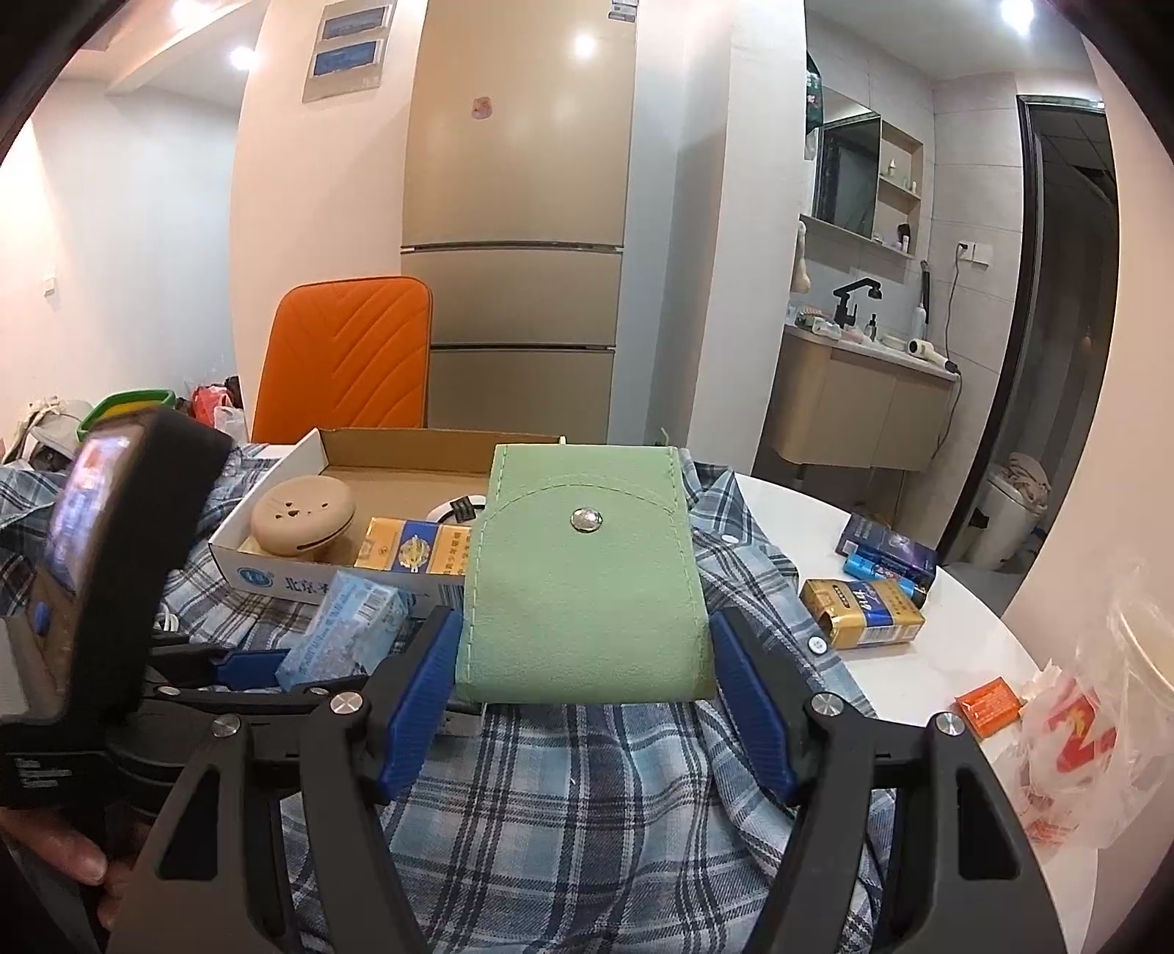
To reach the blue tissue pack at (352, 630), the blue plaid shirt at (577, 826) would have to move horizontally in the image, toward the left.
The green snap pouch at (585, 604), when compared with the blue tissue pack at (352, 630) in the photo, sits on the right.
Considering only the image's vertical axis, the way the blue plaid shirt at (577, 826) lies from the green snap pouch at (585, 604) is down.
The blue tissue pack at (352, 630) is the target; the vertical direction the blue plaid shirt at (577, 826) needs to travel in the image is up.
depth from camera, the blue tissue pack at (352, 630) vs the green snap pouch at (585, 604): farther
